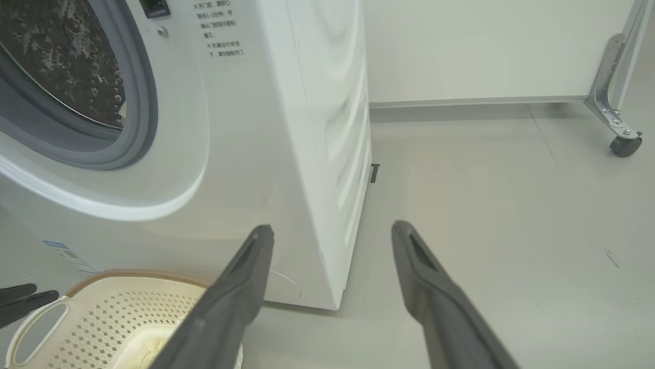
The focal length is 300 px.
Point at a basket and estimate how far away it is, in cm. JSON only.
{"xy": [128, 305], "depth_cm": 50.5}
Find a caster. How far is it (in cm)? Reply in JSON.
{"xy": [623, 146], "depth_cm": 68.7}
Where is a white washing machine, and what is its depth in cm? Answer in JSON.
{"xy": [157, 114], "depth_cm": 30.8}
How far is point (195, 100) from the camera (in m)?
0.280
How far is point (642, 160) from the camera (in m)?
0.680
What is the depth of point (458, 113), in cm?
95.2
